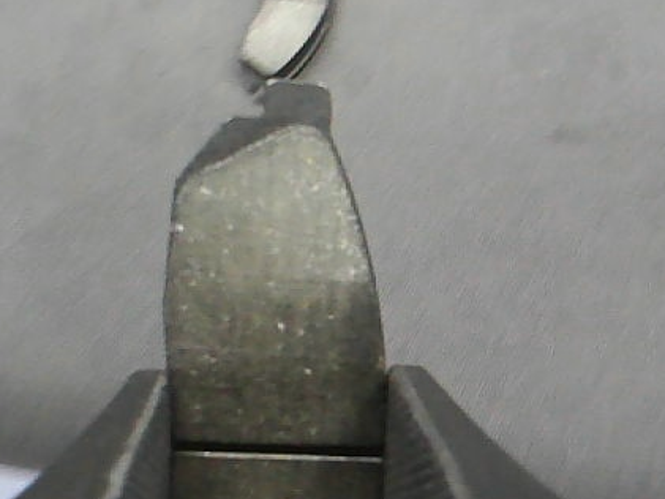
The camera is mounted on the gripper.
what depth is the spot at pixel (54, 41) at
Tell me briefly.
The spot at pixel (54, 41) sits 40.5 cm from the camera.

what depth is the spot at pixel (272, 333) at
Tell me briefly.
The spot at pixel (272, 333) sits 12.0 cm from the camera.

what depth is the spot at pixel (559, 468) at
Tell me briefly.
The spot at pixel (559, 468) sits 29.3 cm from the camera.

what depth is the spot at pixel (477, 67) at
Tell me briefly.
The spot at pixel (477, 67) sits 39.3 cm from the camera.

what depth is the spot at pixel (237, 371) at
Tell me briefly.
The spot at pixel (237, 371) sits 11.9 cm from the camera.

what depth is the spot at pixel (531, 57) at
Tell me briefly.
The spot at pixel (531, 57) sits 39.8 cm from the camera.

